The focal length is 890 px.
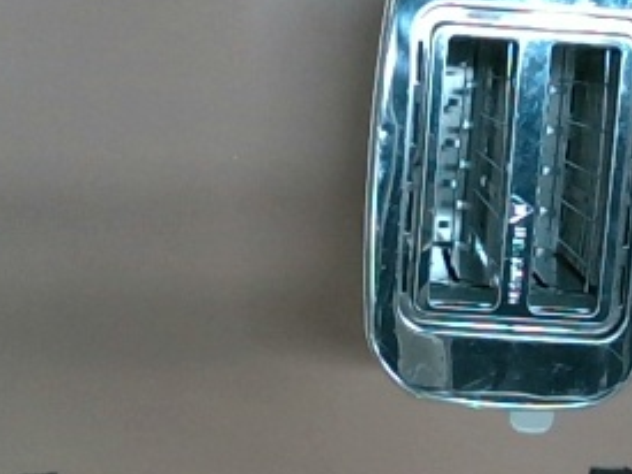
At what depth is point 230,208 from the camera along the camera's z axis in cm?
64.2

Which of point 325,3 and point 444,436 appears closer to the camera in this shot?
point 325,3

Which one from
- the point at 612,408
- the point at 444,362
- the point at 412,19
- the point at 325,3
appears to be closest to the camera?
the point at 412,19

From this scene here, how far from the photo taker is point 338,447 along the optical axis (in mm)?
673

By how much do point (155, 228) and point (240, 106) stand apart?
0.107 m

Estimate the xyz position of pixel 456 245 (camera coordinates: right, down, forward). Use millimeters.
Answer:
(87, 4, 545)

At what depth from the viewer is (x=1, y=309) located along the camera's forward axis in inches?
26.29

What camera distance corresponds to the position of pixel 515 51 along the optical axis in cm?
43.9

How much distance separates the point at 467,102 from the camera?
0.550m

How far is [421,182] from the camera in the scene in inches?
17.85

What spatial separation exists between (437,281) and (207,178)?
198 millimetres

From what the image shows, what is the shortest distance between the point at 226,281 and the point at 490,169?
0.229 metres

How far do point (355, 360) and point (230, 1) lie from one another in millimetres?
272

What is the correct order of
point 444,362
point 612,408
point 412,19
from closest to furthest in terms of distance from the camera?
point 412,19 < point 444,362 < point 612,408

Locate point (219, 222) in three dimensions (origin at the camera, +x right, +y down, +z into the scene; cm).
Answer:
(-6.8, -1.2, 64.5)

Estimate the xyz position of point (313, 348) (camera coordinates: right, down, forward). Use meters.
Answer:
(0.000, 0.080, 0.659)

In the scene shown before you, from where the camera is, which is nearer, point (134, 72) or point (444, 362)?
point (444, 362)

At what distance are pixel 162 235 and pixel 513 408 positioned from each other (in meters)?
0.288

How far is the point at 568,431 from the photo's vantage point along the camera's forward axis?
658mm

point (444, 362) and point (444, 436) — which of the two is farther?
point (444, 436)

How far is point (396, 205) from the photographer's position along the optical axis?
0.455 m

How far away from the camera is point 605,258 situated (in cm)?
46.0

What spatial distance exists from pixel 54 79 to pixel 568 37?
0.369 meters
